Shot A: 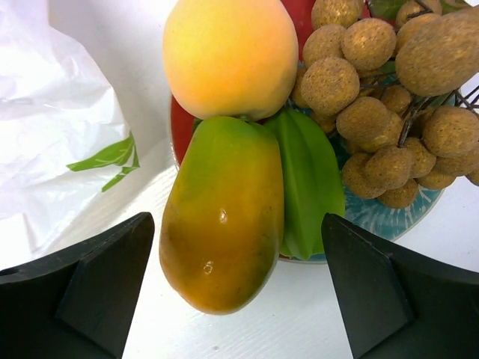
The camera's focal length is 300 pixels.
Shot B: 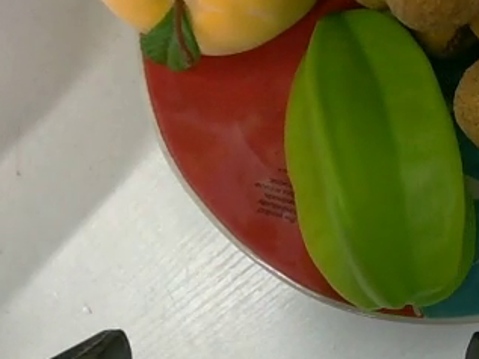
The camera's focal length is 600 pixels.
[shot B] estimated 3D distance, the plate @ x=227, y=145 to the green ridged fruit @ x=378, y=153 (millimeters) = 73
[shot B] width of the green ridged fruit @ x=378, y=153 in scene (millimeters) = 47
